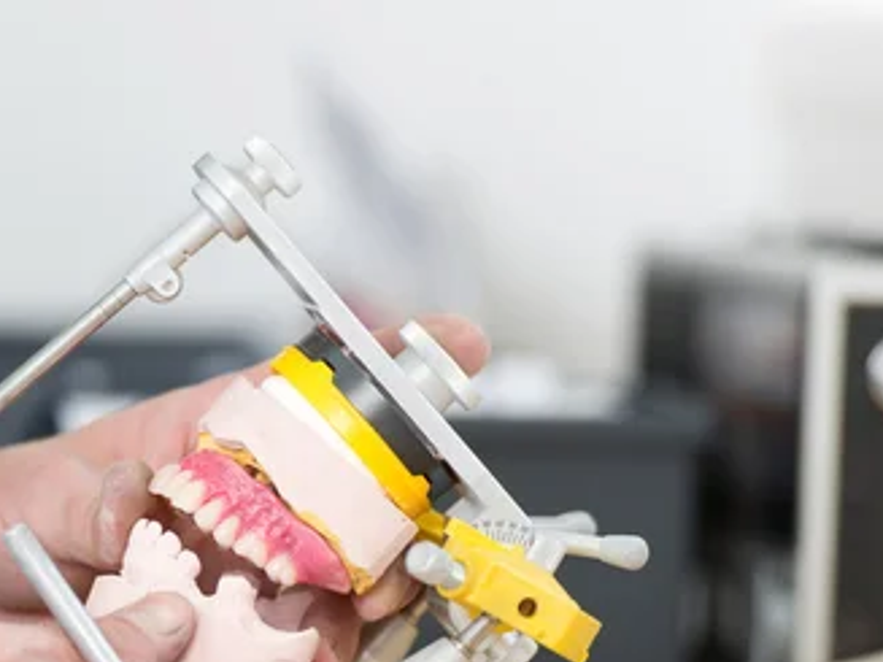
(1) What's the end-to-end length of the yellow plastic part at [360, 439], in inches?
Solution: 2.4 inches.
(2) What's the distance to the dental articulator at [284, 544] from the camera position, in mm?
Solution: 948 millimeters.
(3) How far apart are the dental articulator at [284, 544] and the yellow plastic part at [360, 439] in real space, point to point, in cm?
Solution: 3.3 centimeters.
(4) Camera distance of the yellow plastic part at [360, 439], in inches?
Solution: 37.0 inches.
